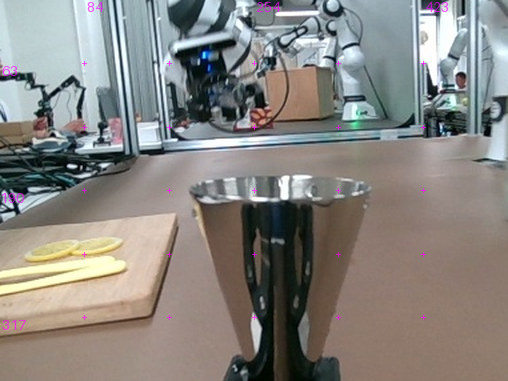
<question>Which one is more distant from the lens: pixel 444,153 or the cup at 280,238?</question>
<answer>Pixel 444,153.</answer>
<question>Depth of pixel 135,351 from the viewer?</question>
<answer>38.9 cm.</answer>
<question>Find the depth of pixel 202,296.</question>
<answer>48.4 cm.</answer>
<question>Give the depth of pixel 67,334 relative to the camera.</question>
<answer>42.8 cm.</answer>
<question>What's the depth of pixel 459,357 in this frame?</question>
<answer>33.0 cm.</answer>
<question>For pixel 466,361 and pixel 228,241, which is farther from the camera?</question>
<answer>Pixel 466,361.</answer>
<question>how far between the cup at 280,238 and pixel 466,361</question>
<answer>26.7 cm.</answer>
